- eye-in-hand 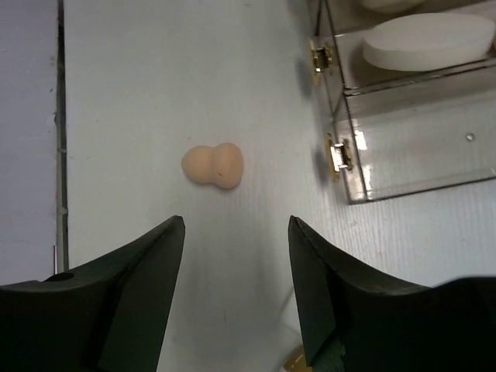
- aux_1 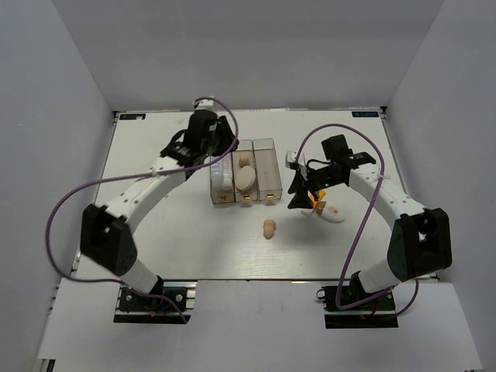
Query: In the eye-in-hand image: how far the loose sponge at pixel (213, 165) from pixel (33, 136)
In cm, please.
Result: 21.3 centimeters
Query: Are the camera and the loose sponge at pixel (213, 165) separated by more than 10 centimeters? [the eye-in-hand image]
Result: Yep
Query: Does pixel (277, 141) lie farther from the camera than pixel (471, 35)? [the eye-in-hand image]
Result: Yep
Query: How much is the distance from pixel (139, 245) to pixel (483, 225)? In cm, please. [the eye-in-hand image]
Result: 27.5 centimeters
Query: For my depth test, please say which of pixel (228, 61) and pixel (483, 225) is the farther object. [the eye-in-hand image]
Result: Pixel (228, 61)
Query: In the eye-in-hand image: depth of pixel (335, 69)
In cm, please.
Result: 22.3 centimeters
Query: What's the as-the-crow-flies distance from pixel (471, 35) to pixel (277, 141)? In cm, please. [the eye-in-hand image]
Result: 16.1 centimeters
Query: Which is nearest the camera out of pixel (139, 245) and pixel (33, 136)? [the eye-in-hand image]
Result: Pixel (139, 245)
